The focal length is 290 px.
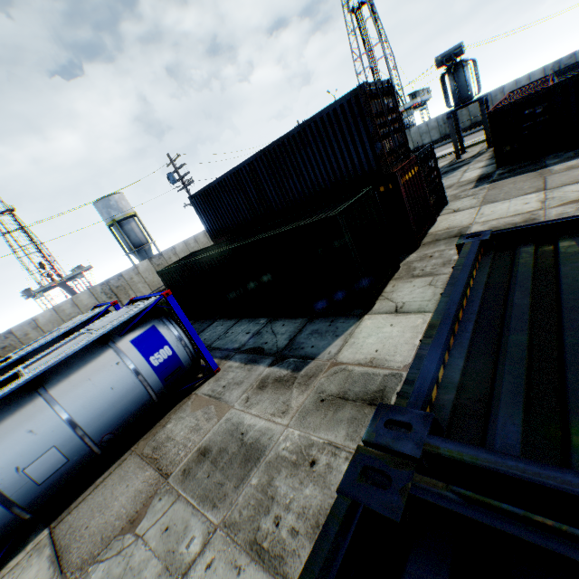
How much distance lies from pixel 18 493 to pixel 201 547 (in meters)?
4.35

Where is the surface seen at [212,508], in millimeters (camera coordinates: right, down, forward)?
(-1336, 3789, 5000)

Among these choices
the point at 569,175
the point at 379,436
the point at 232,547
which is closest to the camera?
the point at 379,436

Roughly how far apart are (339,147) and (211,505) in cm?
1144

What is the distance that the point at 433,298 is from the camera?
7.70 metres

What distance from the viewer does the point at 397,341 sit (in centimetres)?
680

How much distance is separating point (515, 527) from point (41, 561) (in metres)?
8.50

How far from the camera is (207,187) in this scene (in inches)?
648

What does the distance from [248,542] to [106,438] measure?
4.82 m

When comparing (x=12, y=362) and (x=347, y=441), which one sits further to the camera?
(x=12, y=362)

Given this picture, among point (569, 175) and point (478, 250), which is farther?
point (569, 175)

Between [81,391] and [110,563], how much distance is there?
3.46 m

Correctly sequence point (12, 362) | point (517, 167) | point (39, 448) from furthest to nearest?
point (517, 167) → point (12, 362) → point (39, 448)

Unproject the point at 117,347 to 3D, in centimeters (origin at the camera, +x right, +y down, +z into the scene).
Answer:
(-446, 151, 750)

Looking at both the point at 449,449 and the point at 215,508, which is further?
the point at 215,508

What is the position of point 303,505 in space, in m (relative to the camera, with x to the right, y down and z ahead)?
(0.21, 3.27, 4.38)

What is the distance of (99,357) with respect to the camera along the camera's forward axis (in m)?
7.23

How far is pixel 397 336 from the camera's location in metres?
6.95

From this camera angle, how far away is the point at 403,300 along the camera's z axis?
827cm

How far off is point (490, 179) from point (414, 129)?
32541 millimetres

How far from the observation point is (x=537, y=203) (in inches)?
399

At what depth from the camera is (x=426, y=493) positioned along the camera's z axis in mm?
1130

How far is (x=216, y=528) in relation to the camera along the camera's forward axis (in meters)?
4.64
